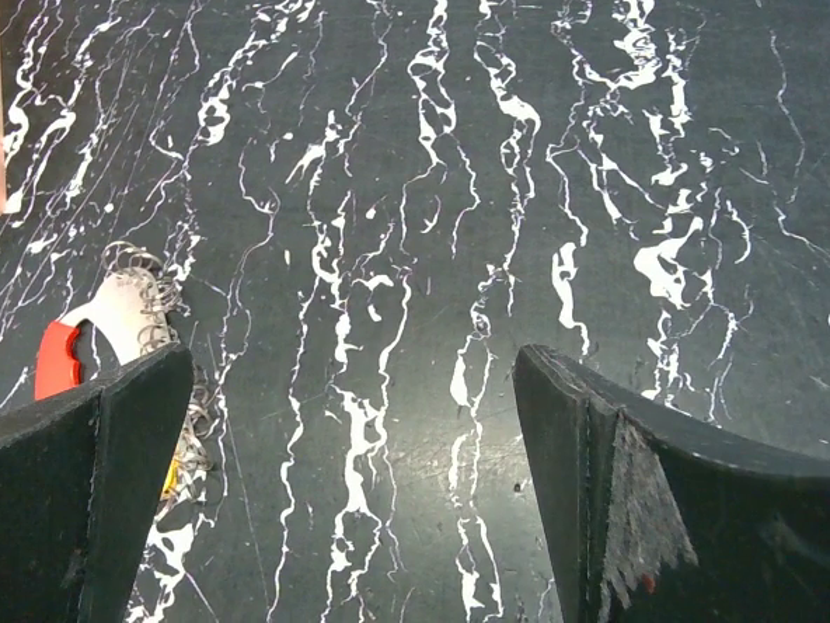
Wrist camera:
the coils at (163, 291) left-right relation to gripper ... left
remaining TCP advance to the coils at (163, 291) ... 5.7in
